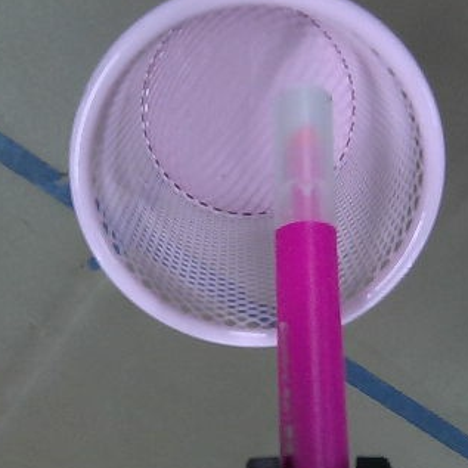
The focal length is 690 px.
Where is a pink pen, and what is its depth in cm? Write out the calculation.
Pixel: (313, 427)
Edges: (277, 348), (342, 347)
Size in pixels = sqrt((342 - 277)^2 + (348 - 347)^2) = 65 px
True size ≈ 1.5 cm
Distance = focal length * true size / size in pixels = 690 * 1.5 / 65 = 15.9 cm
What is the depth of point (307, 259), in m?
0.164
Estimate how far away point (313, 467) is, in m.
0.150
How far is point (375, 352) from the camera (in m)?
0.297
